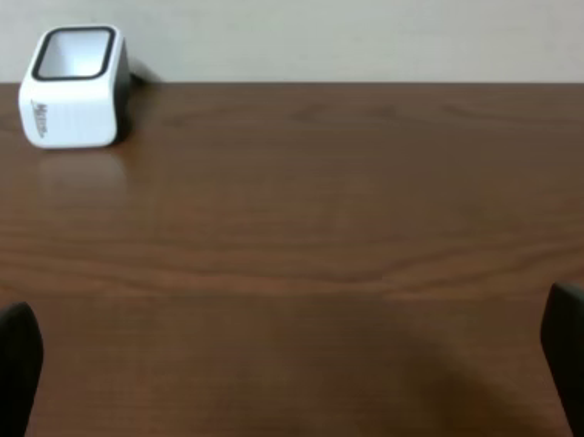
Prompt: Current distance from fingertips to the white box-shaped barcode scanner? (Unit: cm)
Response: 42.0 centimetres

